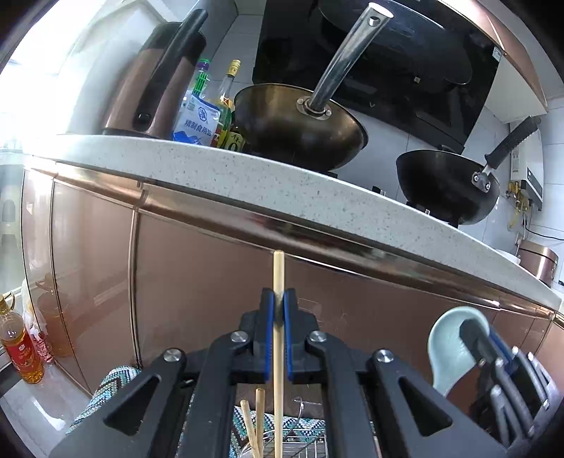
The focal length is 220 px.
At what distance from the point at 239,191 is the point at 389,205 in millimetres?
143

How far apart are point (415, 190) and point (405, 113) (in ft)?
1.344

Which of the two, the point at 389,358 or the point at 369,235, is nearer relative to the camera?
the point at 389,358

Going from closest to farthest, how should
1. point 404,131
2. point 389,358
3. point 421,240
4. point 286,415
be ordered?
point 389,358 → point 421,240 → point 286,415 → point 404,131

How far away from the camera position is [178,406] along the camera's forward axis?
4.7 cm

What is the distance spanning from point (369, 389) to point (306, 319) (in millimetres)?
42

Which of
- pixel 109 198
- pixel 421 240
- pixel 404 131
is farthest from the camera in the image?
pixel 404 131

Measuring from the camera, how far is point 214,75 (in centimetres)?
69.9

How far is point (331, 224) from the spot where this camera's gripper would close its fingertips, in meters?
0.093

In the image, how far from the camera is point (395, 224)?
18.9cm

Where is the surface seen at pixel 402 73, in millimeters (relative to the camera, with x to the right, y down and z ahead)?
(417, -554, 488)

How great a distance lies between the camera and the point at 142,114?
0.244 meters

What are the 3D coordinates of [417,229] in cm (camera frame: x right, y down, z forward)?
(14.1, -0.7, 18.8)

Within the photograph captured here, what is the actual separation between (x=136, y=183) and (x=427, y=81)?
2.838 ft

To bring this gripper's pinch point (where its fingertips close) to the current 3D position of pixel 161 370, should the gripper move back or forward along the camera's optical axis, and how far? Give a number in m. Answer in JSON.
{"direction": "back", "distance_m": 0.076}

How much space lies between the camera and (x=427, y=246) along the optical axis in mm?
191

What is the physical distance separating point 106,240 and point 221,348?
264mm

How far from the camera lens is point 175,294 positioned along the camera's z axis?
228 mm

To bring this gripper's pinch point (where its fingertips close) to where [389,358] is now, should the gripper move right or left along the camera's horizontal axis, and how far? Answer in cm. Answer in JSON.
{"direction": "right", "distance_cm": 4.0}

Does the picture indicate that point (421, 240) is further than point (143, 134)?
No

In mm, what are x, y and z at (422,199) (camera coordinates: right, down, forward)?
(352, -93, 443)

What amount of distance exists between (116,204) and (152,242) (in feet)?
0.249

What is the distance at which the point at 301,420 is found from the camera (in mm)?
247

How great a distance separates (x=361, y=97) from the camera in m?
0.625

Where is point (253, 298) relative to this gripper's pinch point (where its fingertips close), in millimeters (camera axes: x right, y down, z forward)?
(-27, 30, 90)

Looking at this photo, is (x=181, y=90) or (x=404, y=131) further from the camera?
(x=404, y=131)

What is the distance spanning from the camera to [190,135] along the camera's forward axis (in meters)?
0.426
